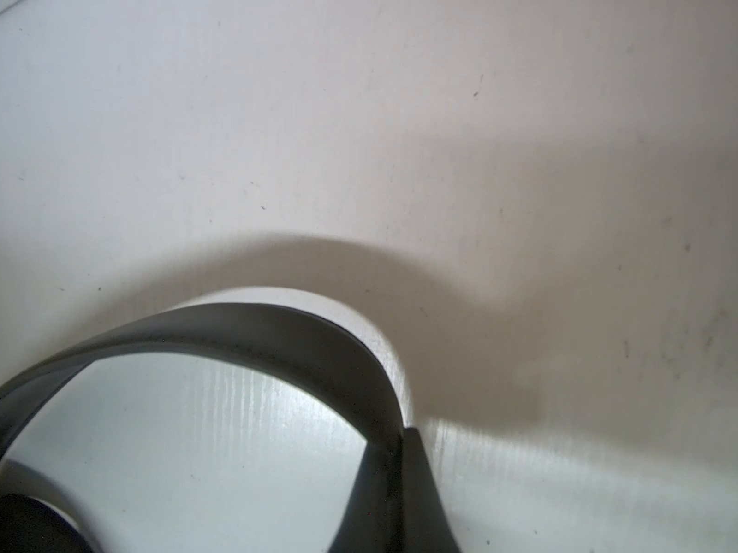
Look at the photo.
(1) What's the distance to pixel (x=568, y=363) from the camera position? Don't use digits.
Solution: ten centimetres
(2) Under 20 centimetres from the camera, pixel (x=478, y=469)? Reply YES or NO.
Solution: YES
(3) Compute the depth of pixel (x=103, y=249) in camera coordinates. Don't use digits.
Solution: fifteen centimetres
